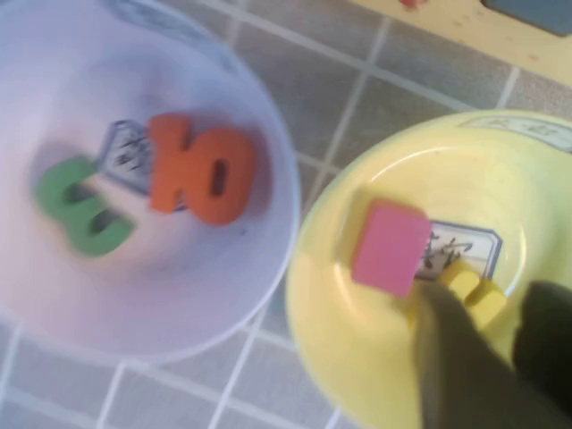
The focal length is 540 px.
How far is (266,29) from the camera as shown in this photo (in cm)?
19.5

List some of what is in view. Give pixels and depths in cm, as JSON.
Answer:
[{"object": "green number", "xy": [85, 214], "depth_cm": 20.8}, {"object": "white bowl", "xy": [179, 295], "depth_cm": 21.0}]

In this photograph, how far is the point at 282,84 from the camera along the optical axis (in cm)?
20.0

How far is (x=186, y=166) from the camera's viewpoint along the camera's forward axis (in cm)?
19.5

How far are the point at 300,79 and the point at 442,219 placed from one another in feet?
0.248

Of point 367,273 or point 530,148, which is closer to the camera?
point 530,148

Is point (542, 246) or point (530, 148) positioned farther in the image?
point (542, 246)

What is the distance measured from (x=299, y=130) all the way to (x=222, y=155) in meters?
0.031

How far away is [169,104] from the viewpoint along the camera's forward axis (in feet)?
0.659

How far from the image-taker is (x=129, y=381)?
0.814 feet

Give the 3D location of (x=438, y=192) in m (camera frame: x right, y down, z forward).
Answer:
(0.060, -0.011, 0.203)

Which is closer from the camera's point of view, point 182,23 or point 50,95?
point 182,23

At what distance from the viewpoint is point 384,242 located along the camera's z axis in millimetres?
200

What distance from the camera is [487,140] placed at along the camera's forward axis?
186mm

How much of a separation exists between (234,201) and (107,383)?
11.4 centimetres

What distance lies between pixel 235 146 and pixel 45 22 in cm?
7.2

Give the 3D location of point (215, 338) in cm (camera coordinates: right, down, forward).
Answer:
(-2.1, 4.0, 18.3)

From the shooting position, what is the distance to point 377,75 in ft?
0.643
